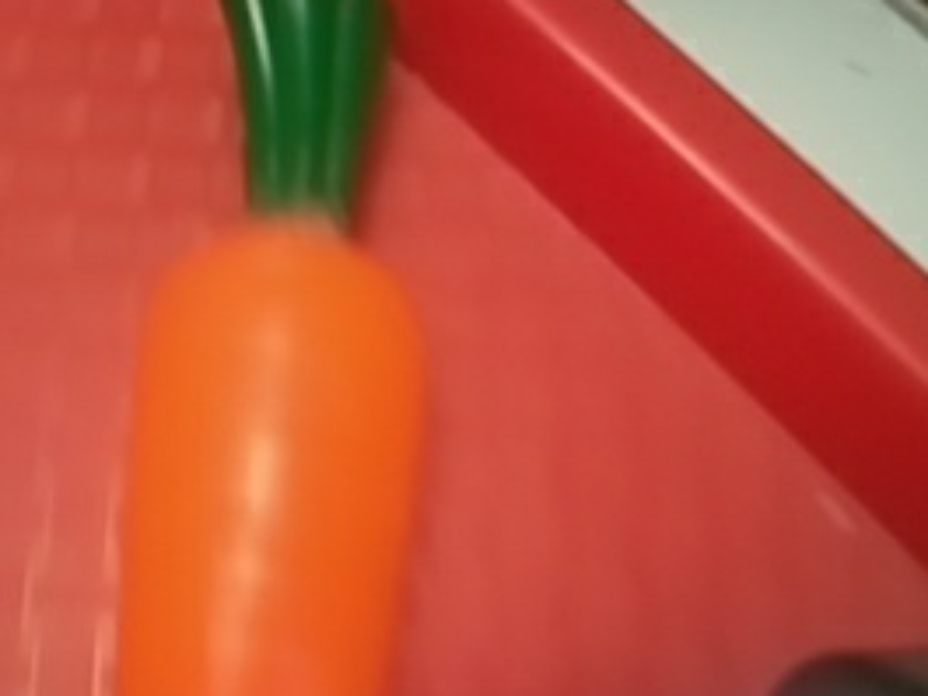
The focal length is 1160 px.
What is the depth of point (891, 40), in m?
0.15
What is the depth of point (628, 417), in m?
0.13
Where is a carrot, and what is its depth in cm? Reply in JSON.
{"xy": [285, 375], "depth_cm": 10.9}
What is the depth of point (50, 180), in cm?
13.9
